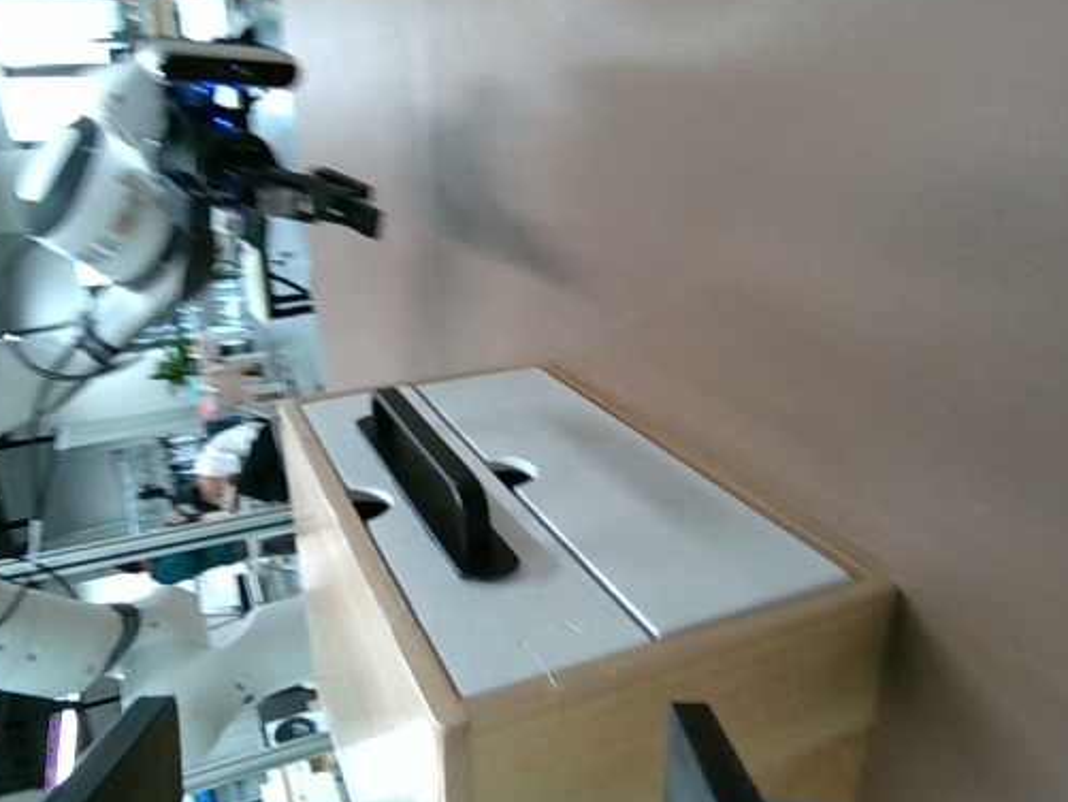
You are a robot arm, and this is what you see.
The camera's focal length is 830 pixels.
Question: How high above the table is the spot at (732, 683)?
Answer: approximately 8.3 centimeters

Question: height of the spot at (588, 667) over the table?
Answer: approximately 14.5 centimeters

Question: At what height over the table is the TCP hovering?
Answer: approximately 23.3 centimeters

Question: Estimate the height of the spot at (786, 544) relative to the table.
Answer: approximately 2.3 centimeters

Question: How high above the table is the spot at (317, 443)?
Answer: approximately 19.5 centimeters

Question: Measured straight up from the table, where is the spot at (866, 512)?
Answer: approximately 0.0 centimeters

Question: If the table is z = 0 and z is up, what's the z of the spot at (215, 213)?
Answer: approximately 22.0 centimeters

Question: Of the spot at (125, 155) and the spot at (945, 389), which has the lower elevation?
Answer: the spot at (945, 389)

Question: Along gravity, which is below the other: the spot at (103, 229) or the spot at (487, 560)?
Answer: the spot at (487, 560)

